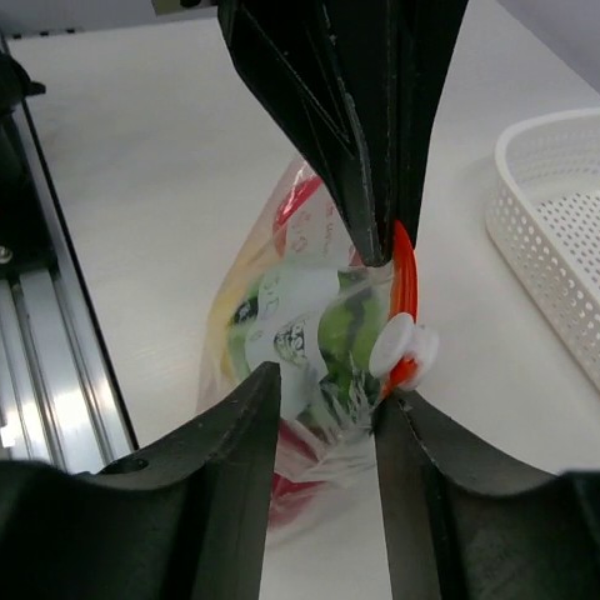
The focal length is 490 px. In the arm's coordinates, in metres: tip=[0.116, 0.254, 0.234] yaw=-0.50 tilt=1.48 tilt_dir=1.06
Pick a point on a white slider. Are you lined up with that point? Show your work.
White slider: pixel (404, 346)
Where the gripper would land if lowered vertically: (324, 372)
Offset right in the picture ≈ 0.013 m
Offset up in the picture ≈ -0.010 m, ignoring height (the point only appears above the landing spot because of the viewpoint)
Picture right, in the arm's axes = (cos(yaw), sin(yaw)) = (cos(-0.50), sin(-0.50)) = (0.878, -0.479)
Picture up, in the arm's axes = (-sin(yaw), cos(yaw)) = (0.479, 0.878)
Move = offset right · picture right + offset up · picture up = 0.013 · (0.878, -0.479) + (-0.010) · (0.479, 0.878) = (0.007, -0.015) m
Goal = tip + move = (0.116, 0.254) + (0.007, -0.015) = (0.123, 0.239) m
Distance to move = √(0.007² + (-0.015)²) = 0.017 m
Lined up (within 0.02 m)? 0.017 < 0.02, so yes
